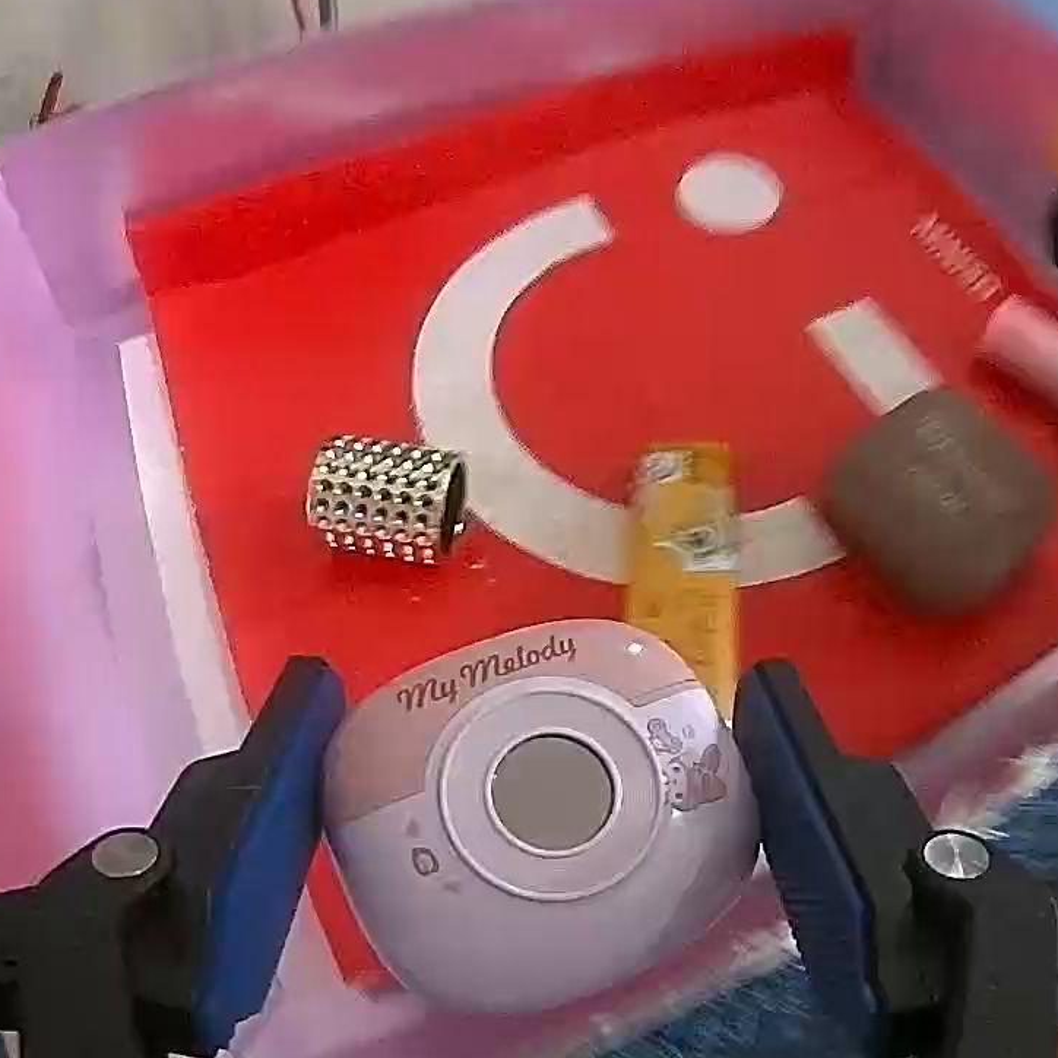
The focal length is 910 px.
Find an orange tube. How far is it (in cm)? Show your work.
Location: (683, 548)
Endpoints: (627, 578), (736, 576)
Size in the image = √((736 − 627)² + (578 − 576)²) = 109 px
True size ≈ 2.3 cm
Distance = focal length × true size ÷ size in the image = 910 × 2.3 ÷ 109 = 19.2 cm
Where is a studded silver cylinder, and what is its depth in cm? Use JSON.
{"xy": [386, 500], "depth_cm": 18.5}
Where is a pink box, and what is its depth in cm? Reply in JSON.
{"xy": [18, 453], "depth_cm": 17.5}
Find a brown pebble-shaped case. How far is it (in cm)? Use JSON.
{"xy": [938, 497], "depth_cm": 18.6}
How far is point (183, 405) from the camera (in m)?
0.23
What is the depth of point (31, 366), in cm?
20.2
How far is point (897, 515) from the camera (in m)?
0.19
